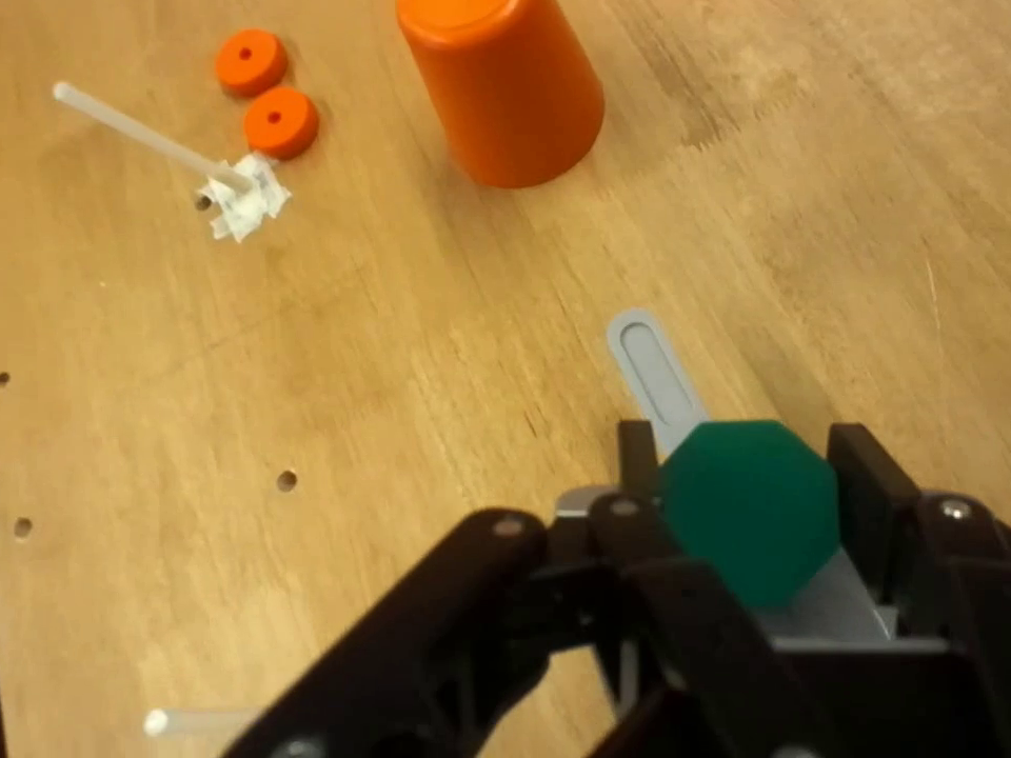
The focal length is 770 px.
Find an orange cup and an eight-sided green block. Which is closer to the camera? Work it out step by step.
Orange cup: pixel (506, 70), depth ≈ 29.7 cm
Eight-sided green block: pixel (749, 482), depth ≈ 15.8 cm
Comparison: 15.8 < 29.7
Closer: eight-sided green block
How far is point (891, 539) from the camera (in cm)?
13.4
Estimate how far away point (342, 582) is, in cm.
32.0
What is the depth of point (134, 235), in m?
0.397
